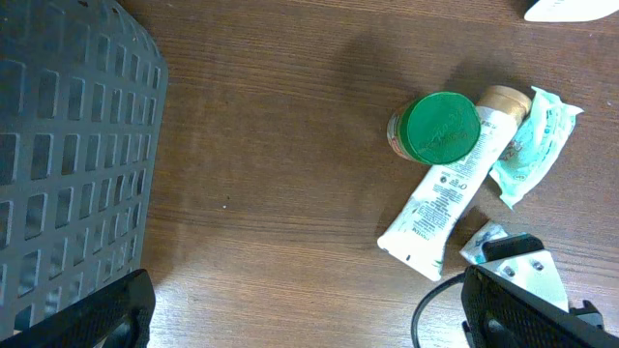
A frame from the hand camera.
- I need to know: is pixel (x=140, y=85) nearer the camera than pixel (x=486, y=297) is? Answer yes or no.
- no
- Pixel (x=558, y=31) is less than 10 centimeters from camera, true? Answer yes or no.
- no
- Measure pixel (x=103, y=284) to pixel (x=140, y=85), straight line. No need to be exact.
- A straight line from pixel (x=103, y=284) to pixel (x=140, y=85) would be 19 centimeters long.
- Distance of pixel (x=103, y=284) from the lens? No need to be exact.
- Looking through the camera, pixel (x=103, y=284) is about 28 centimeters away.
- Given pixel (x=55, y=320) and pixel (x=56, y=256), return the one closer to the camera.
- Measured from the camera, the closer of pixel (x=55, y=320) and pixel (x=56, y=256) is pixel (x=55, y=320).
- what's the real distance pixel (x=558, y=31) to pixel (x=486, y=297)
No need to be exact.
- Pixel (x=558, y=31) and pixel (x=486, y=297) are 40 centimeters apart.
- Checking: how far is pixel (x=156, y=238) from my camera right now? No need to be exact.
- The estimated depth of pixel (x=156, y=238) from the camera is 38 centimeters.
